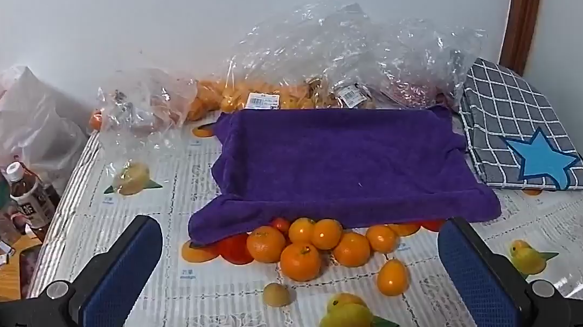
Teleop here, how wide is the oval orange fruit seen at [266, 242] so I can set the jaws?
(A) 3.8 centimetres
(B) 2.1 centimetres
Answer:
A
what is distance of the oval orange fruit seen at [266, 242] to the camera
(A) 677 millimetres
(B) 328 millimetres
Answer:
B
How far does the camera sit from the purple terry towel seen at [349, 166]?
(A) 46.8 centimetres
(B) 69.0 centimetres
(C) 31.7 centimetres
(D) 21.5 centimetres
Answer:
A
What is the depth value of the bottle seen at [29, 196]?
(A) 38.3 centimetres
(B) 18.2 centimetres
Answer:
A
